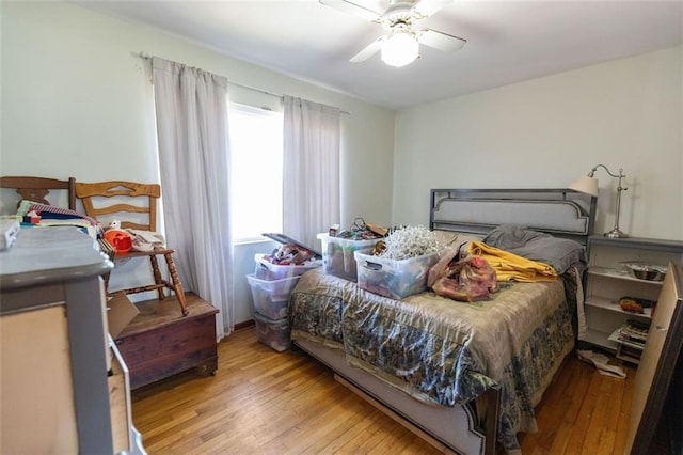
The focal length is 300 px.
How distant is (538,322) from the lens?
5.93ft

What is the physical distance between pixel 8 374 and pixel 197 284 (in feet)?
6.70

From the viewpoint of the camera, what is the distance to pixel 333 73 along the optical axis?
9.48ft

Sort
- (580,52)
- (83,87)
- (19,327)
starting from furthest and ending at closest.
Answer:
(580,52)
(83,87)
(19,327)

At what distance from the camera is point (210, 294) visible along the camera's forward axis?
2439 mm

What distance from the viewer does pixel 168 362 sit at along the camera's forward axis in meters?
1.92

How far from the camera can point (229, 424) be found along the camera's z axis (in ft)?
5.53

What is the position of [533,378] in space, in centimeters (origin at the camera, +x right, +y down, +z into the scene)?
(103, 81, 162)

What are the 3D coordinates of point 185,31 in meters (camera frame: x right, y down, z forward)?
(-1.14, -1.43, 2.20)

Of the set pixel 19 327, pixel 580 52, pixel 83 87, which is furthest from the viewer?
pixel 580 52

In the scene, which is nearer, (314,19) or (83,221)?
(83,221)

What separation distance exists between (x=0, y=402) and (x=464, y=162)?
147 inches

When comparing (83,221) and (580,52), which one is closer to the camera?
(83,221)

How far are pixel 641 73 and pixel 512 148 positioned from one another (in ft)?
3.40

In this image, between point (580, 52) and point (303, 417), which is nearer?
point (303, 417)

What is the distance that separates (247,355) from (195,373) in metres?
0.38

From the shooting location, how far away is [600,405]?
187 centimetres

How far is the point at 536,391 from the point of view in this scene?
164 centimetres

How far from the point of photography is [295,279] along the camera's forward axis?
247 centimetres

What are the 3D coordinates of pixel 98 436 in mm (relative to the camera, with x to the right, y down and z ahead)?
(-431, 370, 534)

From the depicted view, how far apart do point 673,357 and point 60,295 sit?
1944 mm

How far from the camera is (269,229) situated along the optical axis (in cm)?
302

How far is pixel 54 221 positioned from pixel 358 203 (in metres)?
2.82
